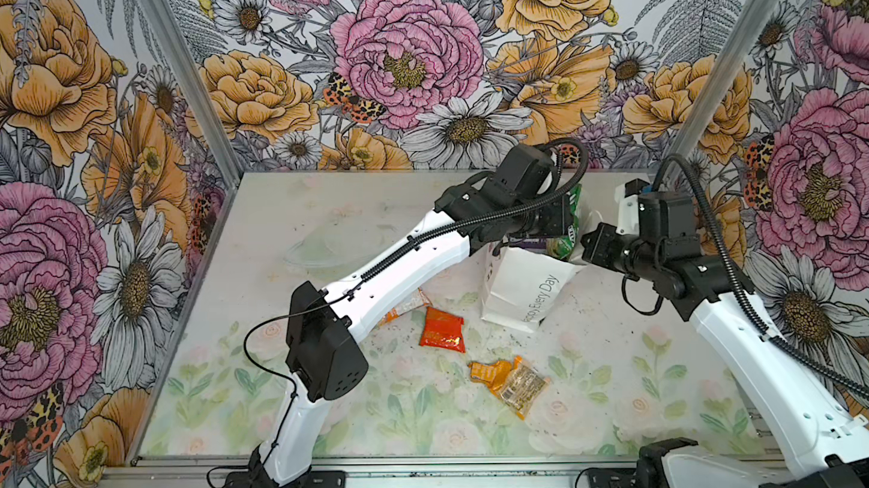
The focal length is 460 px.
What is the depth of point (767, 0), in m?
0.890
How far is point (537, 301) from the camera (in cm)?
83.7
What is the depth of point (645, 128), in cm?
117.7
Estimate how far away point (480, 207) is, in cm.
57.0
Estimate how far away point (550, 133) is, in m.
1.183
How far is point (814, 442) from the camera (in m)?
0.410
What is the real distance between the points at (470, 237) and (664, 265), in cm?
25.7
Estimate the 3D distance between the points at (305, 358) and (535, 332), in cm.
55.1
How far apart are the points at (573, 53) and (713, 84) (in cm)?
34.1
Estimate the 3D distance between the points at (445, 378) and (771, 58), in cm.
90.8
